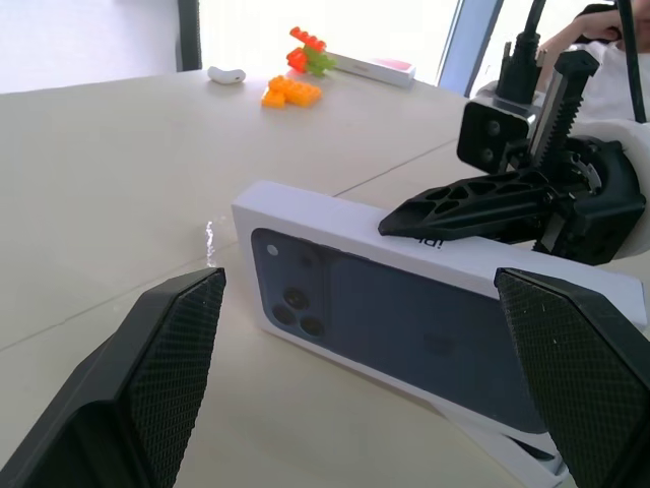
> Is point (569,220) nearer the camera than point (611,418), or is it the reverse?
point (611,418)
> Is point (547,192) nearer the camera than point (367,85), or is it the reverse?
point (547,192)
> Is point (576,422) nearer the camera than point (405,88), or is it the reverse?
point (576,422)
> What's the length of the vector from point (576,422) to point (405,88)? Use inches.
29.1
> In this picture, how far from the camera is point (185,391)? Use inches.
2.9
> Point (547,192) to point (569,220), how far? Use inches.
0.6
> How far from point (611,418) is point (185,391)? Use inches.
2.8
